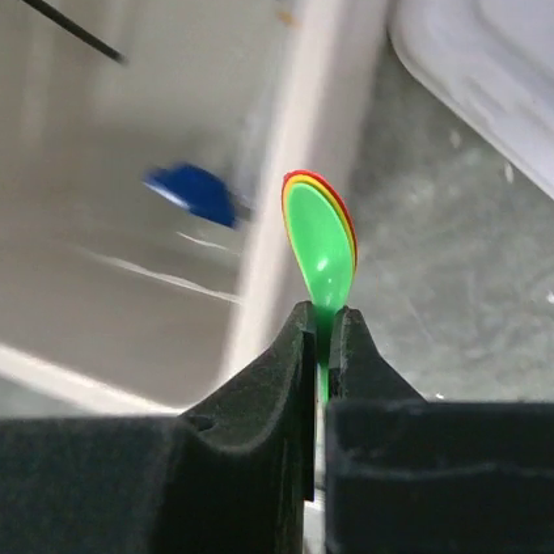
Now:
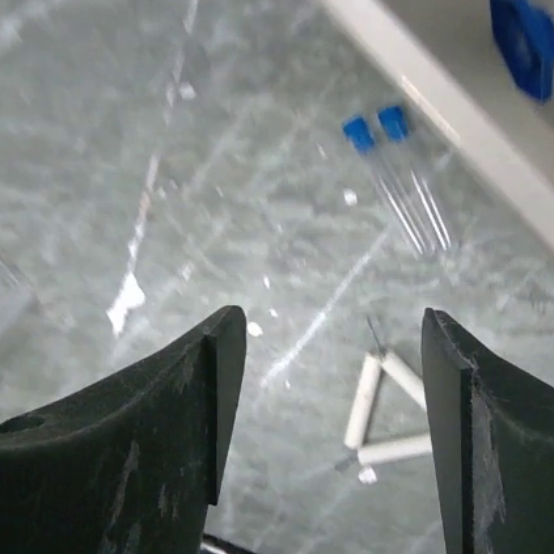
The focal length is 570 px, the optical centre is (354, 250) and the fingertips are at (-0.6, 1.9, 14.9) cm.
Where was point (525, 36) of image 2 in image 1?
[175, 195]
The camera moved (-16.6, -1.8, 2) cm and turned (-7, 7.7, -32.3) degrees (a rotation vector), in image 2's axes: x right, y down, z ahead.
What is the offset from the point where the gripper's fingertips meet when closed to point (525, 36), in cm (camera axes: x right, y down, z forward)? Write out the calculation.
Same point in image 1: (175, 195)
Lens distortion: small
Corrected for the turn = (175, 195) rotated by (7, -7.7, 32.3) degrees = (167, 6)
Parallax in x = 167 - 525 = -358 px
Pixels from centre = 167 - 354 = -187 px
Depth = (focal length * move right - pixels from centre * move ahead) / parallax = (570 * (-16.6) - (-187) * 2) / (-358) = (-9462 - (-374)) / (-358) = -9088 / (-358) = 25.4 cm
Right of the camera = (x - centre x) * depth / focal length = (525 - 354) * 25.4 / 570 = 7.6 cm
Down from the camera = (y - centre y) * depth / focal length = (36 - 250) * 25.4 / 570 = -9.5 cm
From the fingertips = (right, down, depth) - fingertips = (7.6, -9.5, 25.4) - (-0.6, 1.9, 14.9) = (8.2, -11.4, 10.5) cm
Between the fingers? no
